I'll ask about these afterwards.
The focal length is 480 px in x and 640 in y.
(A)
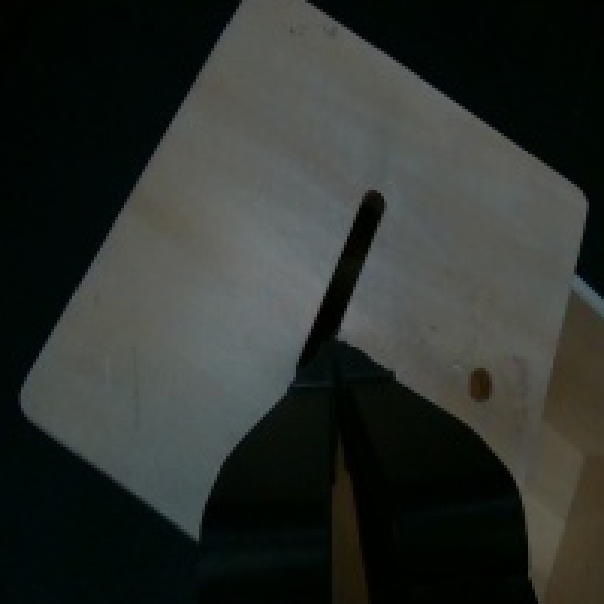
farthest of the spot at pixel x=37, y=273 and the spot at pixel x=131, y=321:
spot at pixel x=37, y=273
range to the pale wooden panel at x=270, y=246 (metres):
0.158
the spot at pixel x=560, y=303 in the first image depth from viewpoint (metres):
0.164
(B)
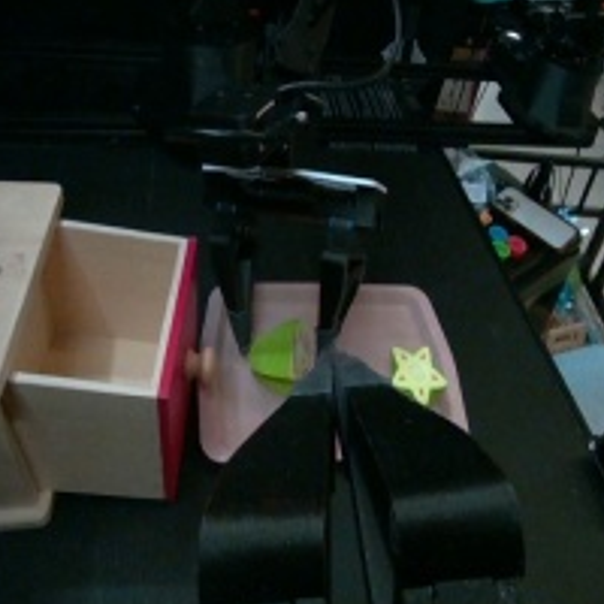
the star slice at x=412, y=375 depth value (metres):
0.393
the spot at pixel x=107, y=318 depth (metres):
0.392
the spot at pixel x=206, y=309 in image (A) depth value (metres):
0.151
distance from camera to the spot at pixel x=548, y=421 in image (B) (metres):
0.418
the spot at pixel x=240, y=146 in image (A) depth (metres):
0.165
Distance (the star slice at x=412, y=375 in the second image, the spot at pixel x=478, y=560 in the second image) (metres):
0.329
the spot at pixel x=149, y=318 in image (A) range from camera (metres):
0.149
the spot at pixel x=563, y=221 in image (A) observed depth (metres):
0.172
